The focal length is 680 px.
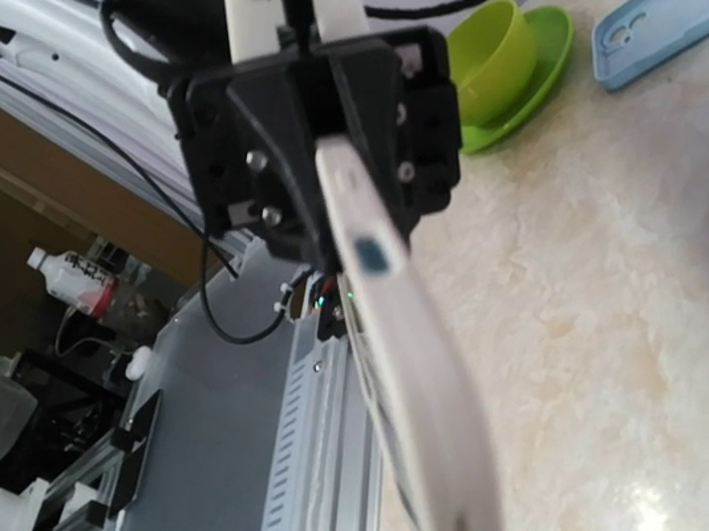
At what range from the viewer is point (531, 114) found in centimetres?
49.8

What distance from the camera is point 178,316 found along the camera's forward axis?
1004 millimetres

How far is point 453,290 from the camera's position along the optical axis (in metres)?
0.46

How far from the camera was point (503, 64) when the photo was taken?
477mm

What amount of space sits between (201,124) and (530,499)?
225 millimetres

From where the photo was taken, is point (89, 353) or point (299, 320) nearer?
point (299, 320)

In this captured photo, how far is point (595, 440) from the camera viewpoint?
29.7 cm

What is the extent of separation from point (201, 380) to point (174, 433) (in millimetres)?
68

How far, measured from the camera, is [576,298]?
0.36 m

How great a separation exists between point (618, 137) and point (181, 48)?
265 mm

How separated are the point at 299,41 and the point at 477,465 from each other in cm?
19.1

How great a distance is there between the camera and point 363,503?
408 mm

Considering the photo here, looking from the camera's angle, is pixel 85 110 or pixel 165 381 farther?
pixel 165 381

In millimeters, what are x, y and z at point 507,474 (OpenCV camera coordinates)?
(77, 105, 328)

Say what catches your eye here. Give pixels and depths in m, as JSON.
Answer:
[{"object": "light-blue phone case", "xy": [684, 12], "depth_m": 0.404}, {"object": "green saucer", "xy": [552, 41], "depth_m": 0.506}]

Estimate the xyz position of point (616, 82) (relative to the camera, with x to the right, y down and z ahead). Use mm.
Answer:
(172, -120, 420)

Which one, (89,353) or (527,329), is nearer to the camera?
(527,329)

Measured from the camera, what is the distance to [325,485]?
44.9cm
